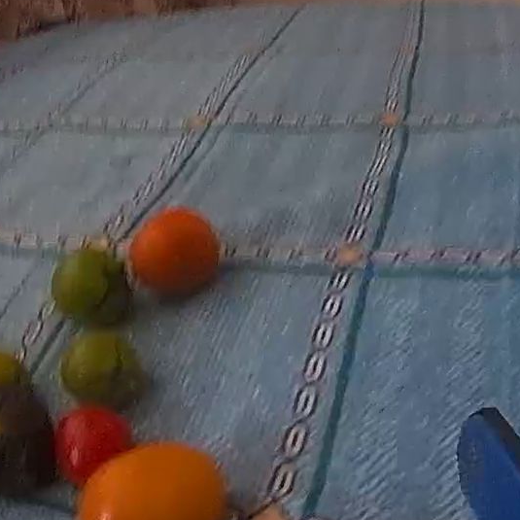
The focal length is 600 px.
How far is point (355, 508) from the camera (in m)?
0.166
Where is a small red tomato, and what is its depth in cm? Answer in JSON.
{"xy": [92, 434], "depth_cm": 18.4}
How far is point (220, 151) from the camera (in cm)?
35.9
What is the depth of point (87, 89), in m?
0.474
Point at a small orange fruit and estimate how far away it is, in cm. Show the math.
Pixel: (173, 255)
Edges: (135, 276), (213, 229)
Apparent size = sqrt((213 - 135)^2 + (276 - 229)^2) = 91 px
Physical size ≈ 3.8 cm
Depth = focal length * physical size / apparent size = 600 * 3.8 / 91 = 25.1 cm
